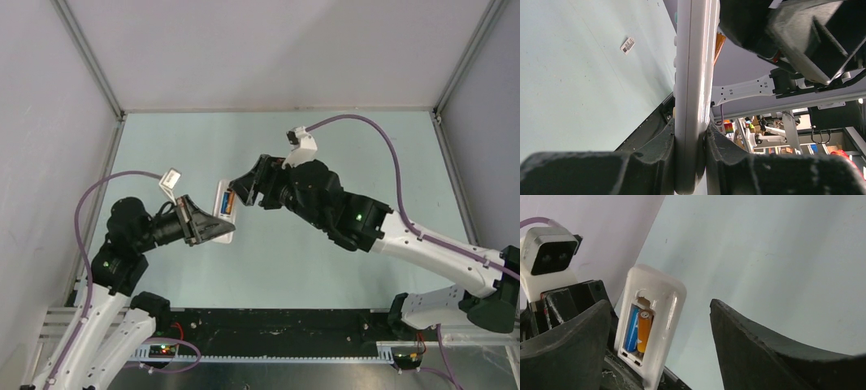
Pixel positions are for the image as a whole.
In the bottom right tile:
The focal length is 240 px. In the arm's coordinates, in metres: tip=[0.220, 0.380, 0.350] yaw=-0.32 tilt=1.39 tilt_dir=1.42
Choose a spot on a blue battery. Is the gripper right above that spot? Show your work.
Blue battery: at (631, 328)
Going straight down, the gripper lands at: (806, 353)
Gap right in the image ≈ -0.048 m
Gap up in the image ≈ -0.005 m (measured in the arm's xy plane; from this camera angle, the point appears above the landing spot)
Image right, in the arm's axes = (cos(yaw), sin(yaw)) = (cos(-0.32), sin(-0.32)) = (0.949, -0.315)
Image up, in the arm's axes = (-sin(yaw), cos(yaw)) = (0.315, 0.949)
Move = gap right * image right + gap up * image up = -0.048 * (0.949, -0.315) + (-0.005) * (0.315, 0.949) = (-0.047, 0.010) m
Target = tip + move = (0.220, 0.380) + (-0.047, 0.010) = (0.173, 0.390) m
Length of the move = sqrt((-0.047)^2 + 0.010^2) = 0.048 m
Lined up (within 0.02 m)? 0.048 >= 0.02, so no
